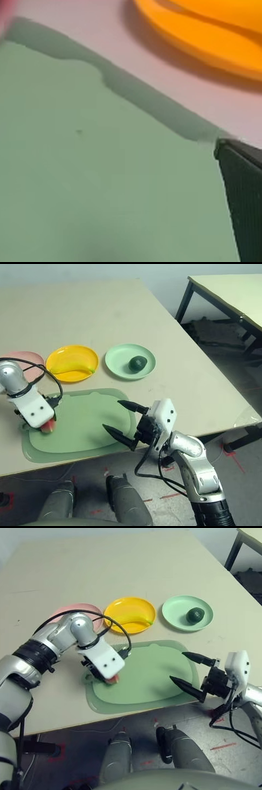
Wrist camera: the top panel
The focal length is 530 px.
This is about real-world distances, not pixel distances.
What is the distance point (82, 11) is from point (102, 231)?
19.2 cm

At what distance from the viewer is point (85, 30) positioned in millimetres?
338

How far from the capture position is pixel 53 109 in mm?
266

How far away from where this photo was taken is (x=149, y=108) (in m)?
0.278

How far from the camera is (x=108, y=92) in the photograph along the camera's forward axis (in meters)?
0.284

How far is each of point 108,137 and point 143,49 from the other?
90 millimetres

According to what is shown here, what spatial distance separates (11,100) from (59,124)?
0.032 meters

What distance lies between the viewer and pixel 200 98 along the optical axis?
292 millimetres

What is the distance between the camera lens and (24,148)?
241 millimetres

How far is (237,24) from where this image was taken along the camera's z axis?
0.334 m

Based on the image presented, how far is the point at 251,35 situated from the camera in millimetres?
336

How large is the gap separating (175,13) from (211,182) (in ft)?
0.465

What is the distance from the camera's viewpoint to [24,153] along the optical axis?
23.9cm

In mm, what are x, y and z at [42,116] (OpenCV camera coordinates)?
(-44, -7, 260)

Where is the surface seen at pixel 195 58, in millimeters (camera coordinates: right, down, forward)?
(36, -42, 321)

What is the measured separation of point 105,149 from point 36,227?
0.056 meters

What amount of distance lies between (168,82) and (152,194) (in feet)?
0.291

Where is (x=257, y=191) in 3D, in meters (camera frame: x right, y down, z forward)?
(0.025, 0.012, 0.114)
